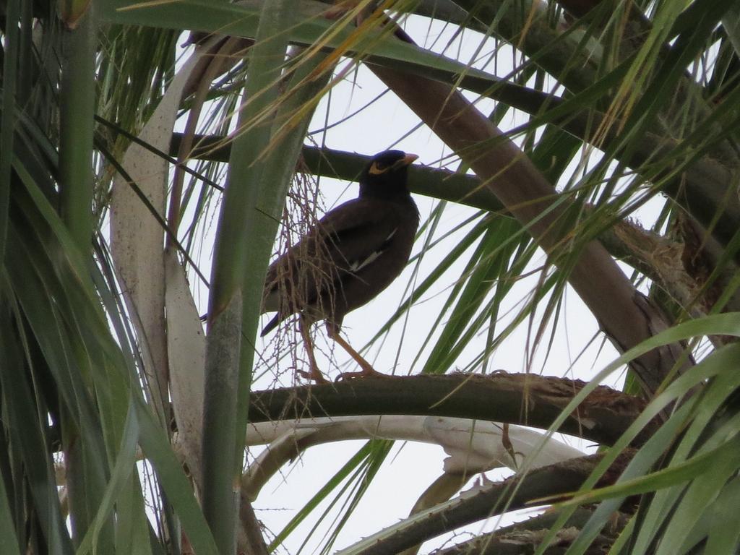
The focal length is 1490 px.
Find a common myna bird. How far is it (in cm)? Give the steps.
Location: (346, 256)
Endpoints: (300, 372), (415, 155)
Span in pixels = sqrt((415 - 300)**2 + (372 - 155)**2) = 246 px
Actual span ~ 18.5 cm
Depth = focal length * actual span / span in pixels = 1490 * 18.5 / 246 = 112.1 cm
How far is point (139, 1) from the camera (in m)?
0.51
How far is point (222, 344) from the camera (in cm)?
51.4
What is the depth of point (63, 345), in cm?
45.4
